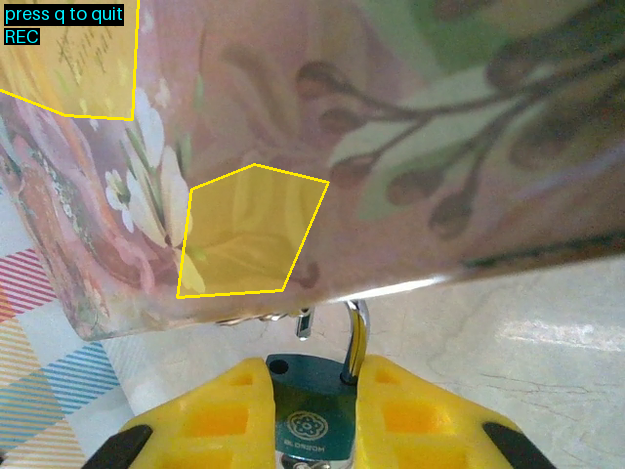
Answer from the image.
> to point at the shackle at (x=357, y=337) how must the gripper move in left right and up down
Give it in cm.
0.9 cm to the right, then 1.7 cm up
